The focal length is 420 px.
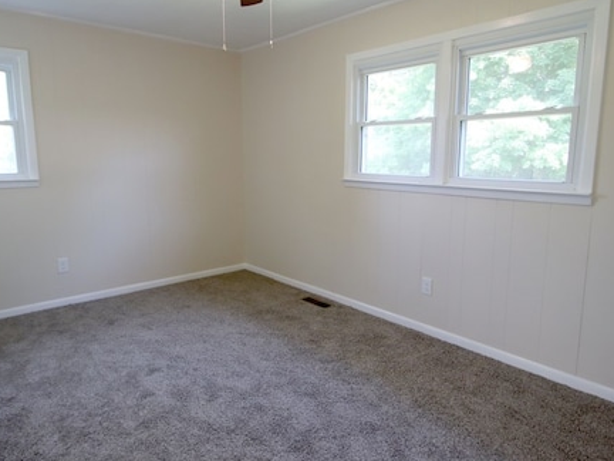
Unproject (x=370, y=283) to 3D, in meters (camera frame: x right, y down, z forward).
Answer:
(0.53, 0.44, 3.54)

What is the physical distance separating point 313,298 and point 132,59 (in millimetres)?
2746

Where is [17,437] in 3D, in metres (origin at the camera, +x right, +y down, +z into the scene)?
(-1.36, 0.97, 2.04)

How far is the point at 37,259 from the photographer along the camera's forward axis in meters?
3.61

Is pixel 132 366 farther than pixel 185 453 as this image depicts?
Yes

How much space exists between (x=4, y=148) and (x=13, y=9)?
107 centimetres

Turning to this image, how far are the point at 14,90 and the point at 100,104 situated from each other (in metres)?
0.62

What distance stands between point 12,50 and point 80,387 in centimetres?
262

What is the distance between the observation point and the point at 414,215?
3116 mm

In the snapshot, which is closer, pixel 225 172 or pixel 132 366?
pixel 132 366

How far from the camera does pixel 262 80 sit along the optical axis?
4.35 metres

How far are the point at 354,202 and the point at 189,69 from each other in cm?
220

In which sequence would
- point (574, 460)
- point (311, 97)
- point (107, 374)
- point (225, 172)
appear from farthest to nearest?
point (225, 172) → point (311, 97) → point (107, 374) → point (574, 460)

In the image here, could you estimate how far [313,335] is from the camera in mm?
3166

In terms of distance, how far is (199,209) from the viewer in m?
4.53

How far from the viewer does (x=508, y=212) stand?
2.59m

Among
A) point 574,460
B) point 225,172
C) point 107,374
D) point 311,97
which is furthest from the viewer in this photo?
point 225,172

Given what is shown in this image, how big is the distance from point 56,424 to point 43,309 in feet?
6.02

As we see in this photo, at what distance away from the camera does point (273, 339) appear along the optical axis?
3.10 metres

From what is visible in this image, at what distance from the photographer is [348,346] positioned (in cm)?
298

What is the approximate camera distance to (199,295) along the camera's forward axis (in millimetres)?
4061

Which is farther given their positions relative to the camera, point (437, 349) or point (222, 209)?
point (222, 209)

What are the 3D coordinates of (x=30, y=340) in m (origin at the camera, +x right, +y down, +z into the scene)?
(-1.97, 0.78, 3.08)
